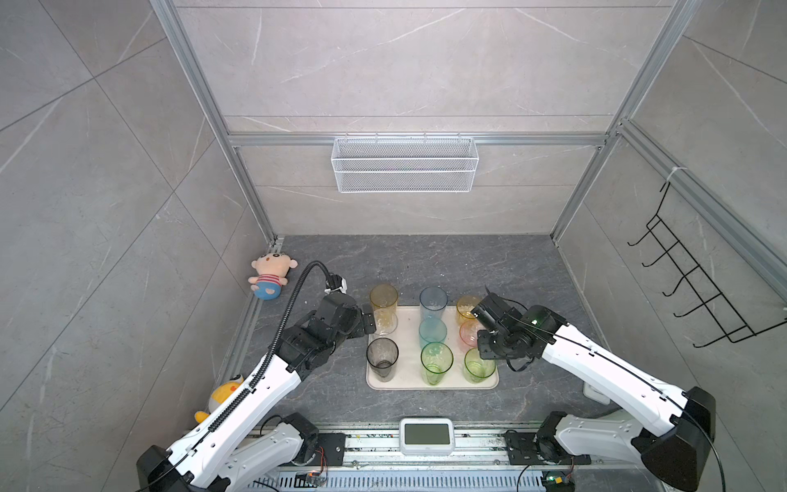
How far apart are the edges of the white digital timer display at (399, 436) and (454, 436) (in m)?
0.135
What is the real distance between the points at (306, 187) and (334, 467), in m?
0.873
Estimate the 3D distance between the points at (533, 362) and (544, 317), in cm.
11.0
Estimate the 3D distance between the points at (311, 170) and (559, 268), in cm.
98.6
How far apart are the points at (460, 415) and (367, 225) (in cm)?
77.6
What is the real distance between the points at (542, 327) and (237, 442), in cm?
51.5
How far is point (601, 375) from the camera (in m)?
0.455
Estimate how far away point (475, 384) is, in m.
0.849
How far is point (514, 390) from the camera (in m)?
0.850
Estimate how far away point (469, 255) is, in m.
1.173
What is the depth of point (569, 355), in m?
0.485
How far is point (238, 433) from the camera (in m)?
0.430
